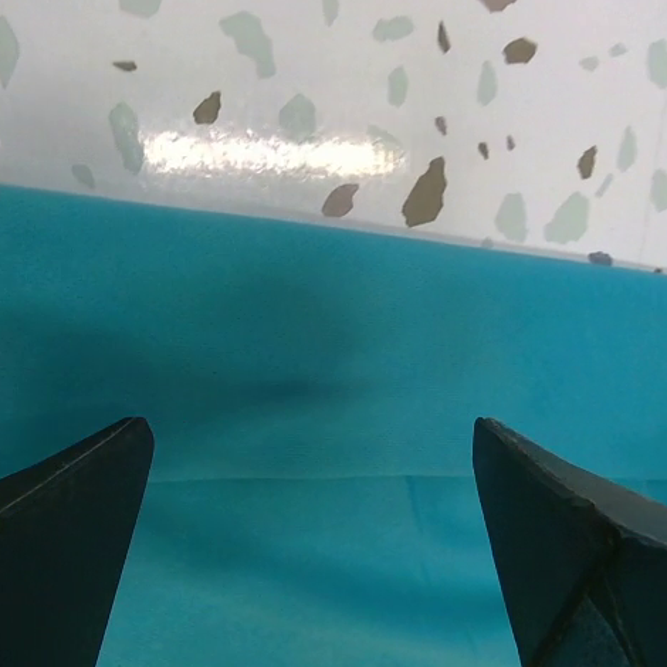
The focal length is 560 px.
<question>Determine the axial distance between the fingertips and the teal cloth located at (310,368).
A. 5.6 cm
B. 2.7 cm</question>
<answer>B</answer>
